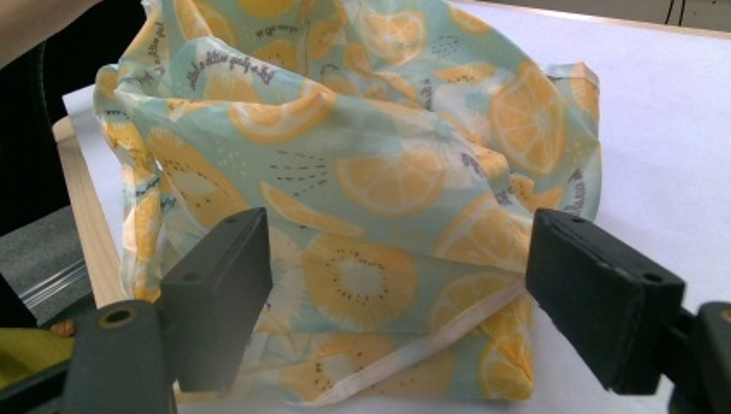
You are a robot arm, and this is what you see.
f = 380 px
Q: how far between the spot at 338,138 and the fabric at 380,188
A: 2.0 centimetres.
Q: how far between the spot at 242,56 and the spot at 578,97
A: 15.4 centimetres.
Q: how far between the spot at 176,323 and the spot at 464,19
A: 20.6 centimetres.
